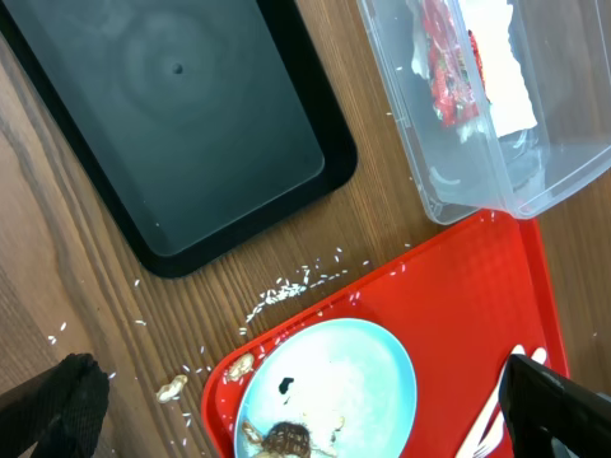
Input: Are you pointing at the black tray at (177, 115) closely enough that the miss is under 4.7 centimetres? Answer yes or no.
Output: No.
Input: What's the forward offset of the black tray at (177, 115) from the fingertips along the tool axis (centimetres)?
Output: 25.2
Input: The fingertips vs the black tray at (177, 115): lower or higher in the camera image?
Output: Lower.
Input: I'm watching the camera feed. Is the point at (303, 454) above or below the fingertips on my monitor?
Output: Below.
